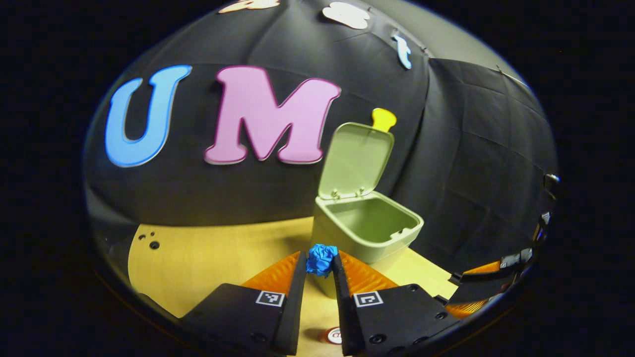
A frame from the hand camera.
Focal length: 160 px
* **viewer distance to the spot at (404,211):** 12.9in
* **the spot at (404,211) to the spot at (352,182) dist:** 5.9in
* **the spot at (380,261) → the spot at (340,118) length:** 18.0in
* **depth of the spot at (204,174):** 14.0in
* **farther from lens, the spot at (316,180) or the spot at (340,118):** The spot at (316,180)
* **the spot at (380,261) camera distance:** 9.1in
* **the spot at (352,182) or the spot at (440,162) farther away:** The spot at (440,162)
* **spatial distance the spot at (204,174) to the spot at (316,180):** 14.4in
